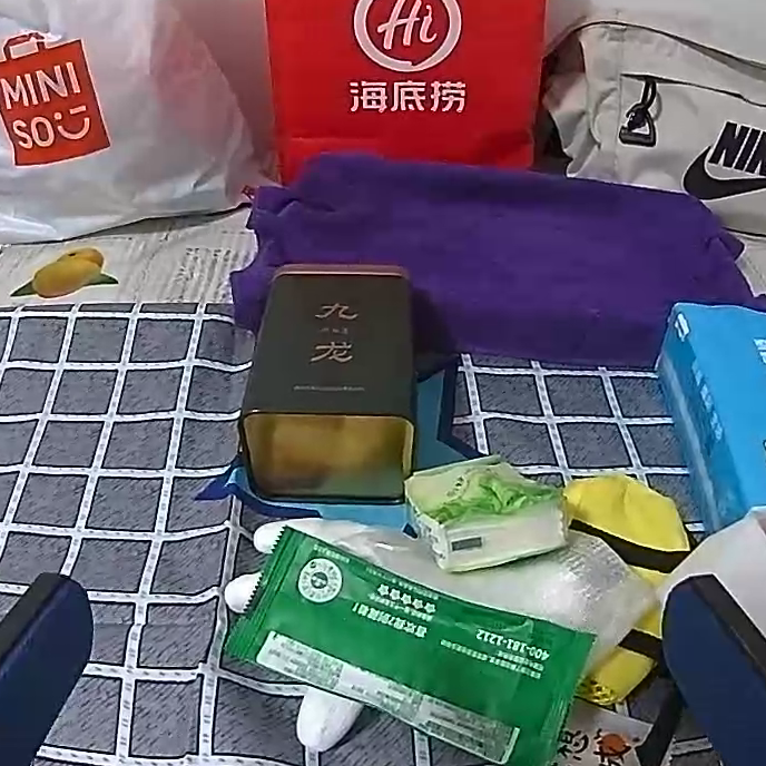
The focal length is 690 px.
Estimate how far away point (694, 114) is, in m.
0.519
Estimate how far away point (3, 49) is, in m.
0.395
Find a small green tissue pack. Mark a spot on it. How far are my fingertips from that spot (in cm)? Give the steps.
Where the fingertips would meet: at (378, 563), depth ≈ 13.1 cm
Small green tissue pack: at (481, 526), depth ≈ 25.3 cm
Forward = object depth - fingertip depth = 25.3 - 13.1 = 12.2 cm
Right of the fingertips ≈ 3.8 cm
Down from the fingertips ≈ 1.8 cm
Total distance = sqrt(forward^2 + right^2 + down^2) = sqrt(12.2^2 + 3.8^2 + 1.8^2) = 12.9 cm
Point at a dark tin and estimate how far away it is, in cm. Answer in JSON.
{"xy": [331, 381], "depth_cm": 30.9}
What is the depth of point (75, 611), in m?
0.097
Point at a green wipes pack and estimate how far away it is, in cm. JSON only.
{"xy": [403, 648], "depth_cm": 23.2}
